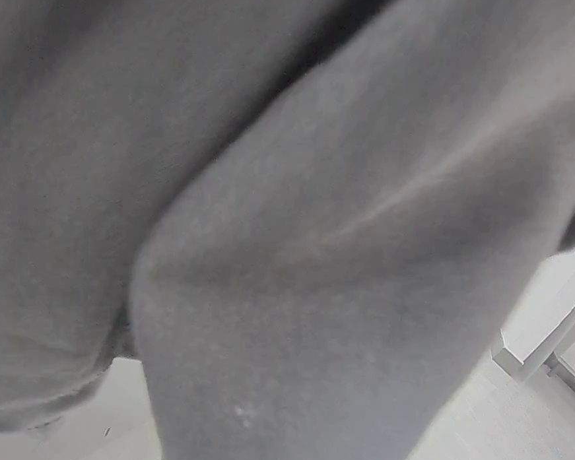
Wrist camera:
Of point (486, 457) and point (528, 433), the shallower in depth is point (486, 457).
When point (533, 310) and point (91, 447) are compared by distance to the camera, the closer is point (91, 447).
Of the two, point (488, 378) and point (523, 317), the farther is point (523, 317).
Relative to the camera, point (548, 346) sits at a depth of 1.49 m.
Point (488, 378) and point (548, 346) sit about 0.47 m from each other.
